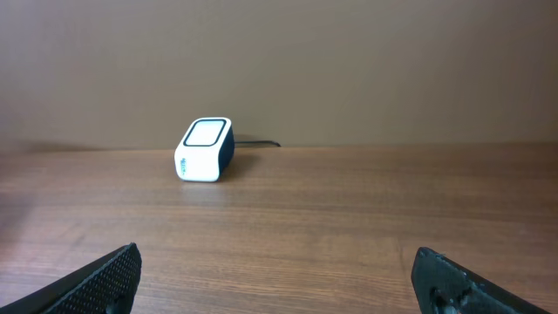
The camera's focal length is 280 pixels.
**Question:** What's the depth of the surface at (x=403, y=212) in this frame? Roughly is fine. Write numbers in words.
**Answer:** Three hundred ninety-five millimetres

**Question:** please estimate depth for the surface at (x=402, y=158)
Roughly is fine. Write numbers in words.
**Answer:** Five hundred forty millimetres

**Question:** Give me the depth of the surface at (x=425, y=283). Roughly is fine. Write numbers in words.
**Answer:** Eighty-six millimetres

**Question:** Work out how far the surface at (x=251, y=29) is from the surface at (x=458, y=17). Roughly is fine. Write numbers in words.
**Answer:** Three hundred sixty-five millimetres

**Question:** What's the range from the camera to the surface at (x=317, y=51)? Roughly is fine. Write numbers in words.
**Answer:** Five hundred forty-three millimetres

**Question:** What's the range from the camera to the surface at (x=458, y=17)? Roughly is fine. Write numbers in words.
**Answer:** Four hundred eighty millimetres

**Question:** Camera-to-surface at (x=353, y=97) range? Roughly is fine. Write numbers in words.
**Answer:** Five hundred seventy-one millimetres

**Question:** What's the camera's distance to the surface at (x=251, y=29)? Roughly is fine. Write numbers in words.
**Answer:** Five hundred forty-three millimetres

